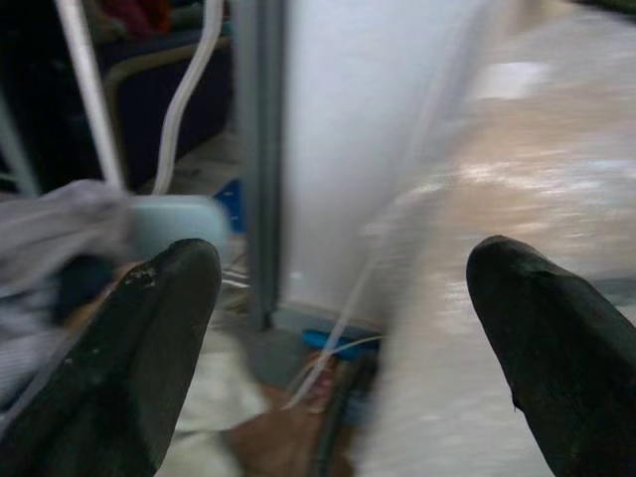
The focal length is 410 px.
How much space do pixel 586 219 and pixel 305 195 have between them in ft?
2.24

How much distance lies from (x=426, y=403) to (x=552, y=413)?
0.22 m

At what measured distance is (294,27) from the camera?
67.2 cm

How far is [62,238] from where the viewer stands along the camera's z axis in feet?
1.00

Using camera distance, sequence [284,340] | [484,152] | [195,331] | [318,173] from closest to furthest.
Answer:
[195,331], [484,152], [318,173], [284,340]

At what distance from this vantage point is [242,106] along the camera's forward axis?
2.417 feet

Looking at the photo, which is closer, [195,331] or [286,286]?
[195,331]

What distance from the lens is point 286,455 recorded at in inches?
33.86

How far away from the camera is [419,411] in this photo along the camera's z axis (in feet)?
0.92

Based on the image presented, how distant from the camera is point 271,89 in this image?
0.71 metres

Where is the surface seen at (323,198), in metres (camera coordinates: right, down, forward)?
(0.003, -0.083, 0.839)

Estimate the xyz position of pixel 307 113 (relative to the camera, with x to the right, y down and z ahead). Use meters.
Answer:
(-0.027, -0.233, 0.754)

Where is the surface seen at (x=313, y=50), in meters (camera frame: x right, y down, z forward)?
(-0.014, -0.320, 0.684)

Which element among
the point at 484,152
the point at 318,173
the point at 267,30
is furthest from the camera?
the point at 318,173

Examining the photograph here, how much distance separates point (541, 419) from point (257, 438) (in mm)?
919

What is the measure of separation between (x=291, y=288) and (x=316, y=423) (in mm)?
310

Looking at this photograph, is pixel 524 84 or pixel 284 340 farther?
pixel 284 340

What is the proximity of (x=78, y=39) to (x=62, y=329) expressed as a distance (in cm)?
86.7

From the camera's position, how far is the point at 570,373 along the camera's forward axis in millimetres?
65

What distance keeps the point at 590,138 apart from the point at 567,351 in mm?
167

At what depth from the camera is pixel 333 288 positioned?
93.4 cm

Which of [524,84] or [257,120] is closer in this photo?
[524,84]

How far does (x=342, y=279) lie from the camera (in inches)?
36.01
